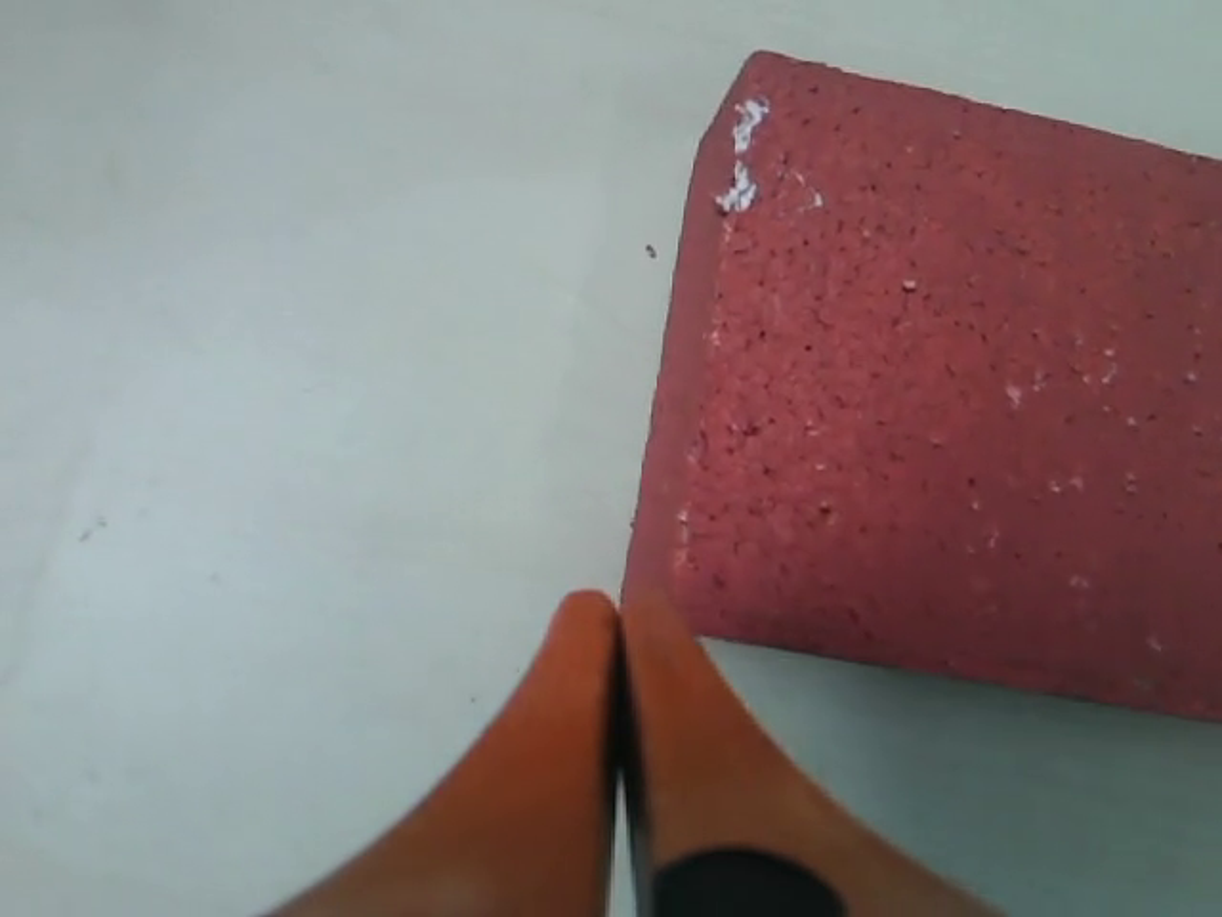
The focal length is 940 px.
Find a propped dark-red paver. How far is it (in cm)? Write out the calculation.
Location: (936, 447)
Endpoints: (918, 670), (1012, 112)
Span in the image = sqrt((1012 - 918)^2 + (670 - 112)^2) = 566 px
Physical span: about 11.8 cm
Depth = focal length * physical span / span in the image = 940 * 11.8 / 566 = 19.6 cm
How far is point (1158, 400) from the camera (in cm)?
19.5
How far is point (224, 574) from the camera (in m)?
0.212
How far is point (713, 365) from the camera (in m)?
0.183
